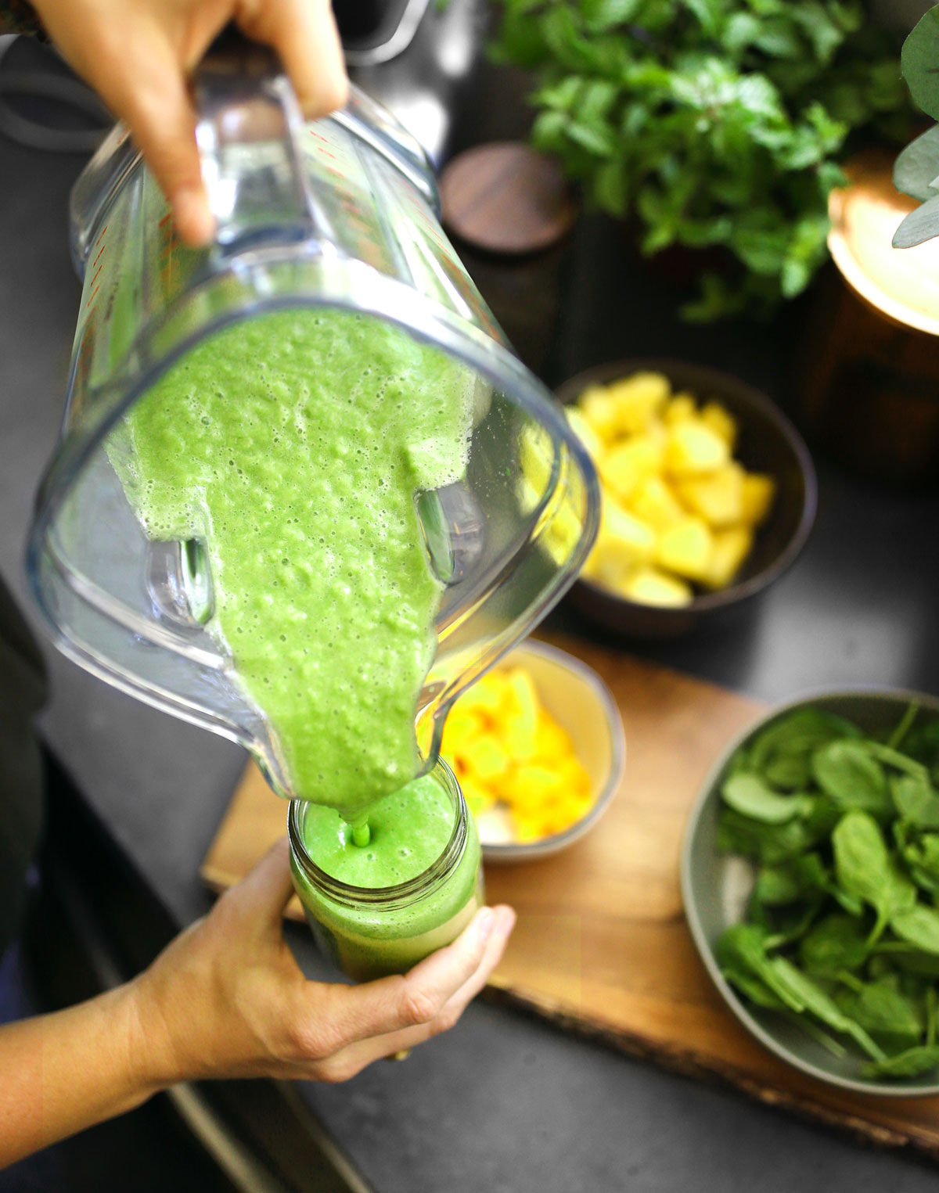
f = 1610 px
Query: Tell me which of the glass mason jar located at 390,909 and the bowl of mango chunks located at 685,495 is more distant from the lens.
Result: The bowl of mango chunks.
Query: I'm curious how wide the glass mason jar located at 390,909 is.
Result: 7.9 centimeters.
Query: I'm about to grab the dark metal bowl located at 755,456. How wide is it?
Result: 14.3 centimeters.
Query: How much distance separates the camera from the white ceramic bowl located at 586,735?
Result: 79.6 centimeters.
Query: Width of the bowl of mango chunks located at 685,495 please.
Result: 13.8 centimeters.
